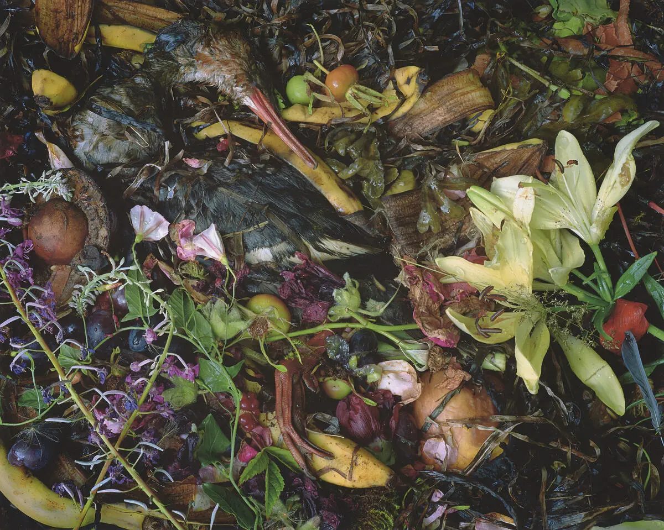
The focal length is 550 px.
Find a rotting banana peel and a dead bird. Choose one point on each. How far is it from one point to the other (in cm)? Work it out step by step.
Rotting banana peel: at (291, 158), depth: about 34.5 cm
Dead bird: at (150, 89), depth: about 33.7 cm
Gap in the image plane: about 9.6 cm
Depth gap = 34.5 - 33.7 = 0.8 cm
Total distance = sqrt(gap in the image plane^2 + depth gap^2) = sqrt(9.6^2 + 0.8^2) = 9.6 cm
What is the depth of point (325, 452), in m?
0.314
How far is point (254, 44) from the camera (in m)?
0.345
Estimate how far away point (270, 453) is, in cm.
31.8
